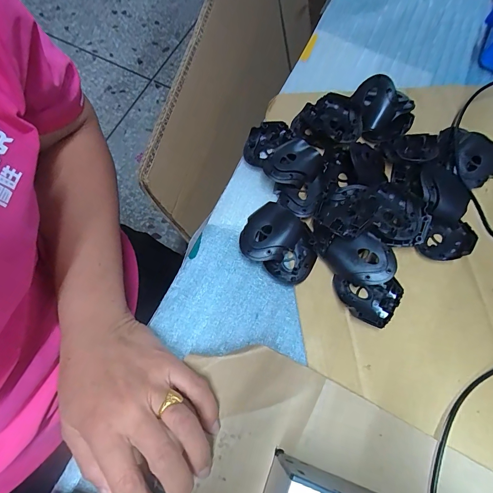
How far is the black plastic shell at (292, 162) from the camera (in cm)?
34.0
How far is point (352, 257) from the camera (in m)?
0.300
